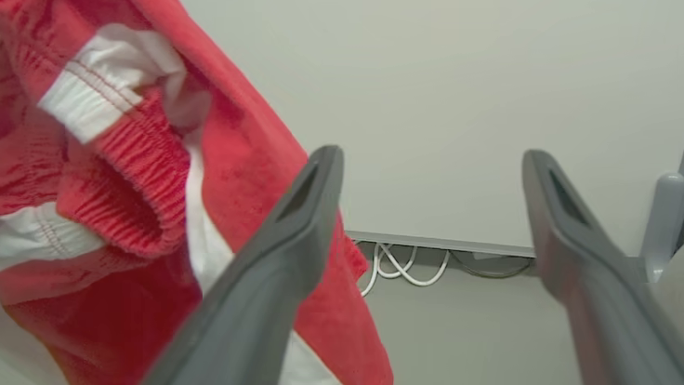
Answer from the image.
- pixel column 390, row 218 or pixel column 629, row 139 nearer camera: pixel column 629, row 139
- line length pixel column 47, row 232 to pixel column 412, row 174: 23.1 inches
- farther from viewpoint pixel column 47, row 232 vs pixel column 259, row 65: pixel column 259, row 65
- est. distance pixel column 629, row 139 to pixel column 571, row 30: 7.3 inches
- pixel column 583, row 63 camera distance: 21.5 inches
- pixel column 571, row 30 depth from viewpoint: 20.9 inches
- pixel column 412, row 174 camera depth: 28.6 inches
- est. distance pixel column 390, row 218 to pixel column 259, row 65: 12.7 inches
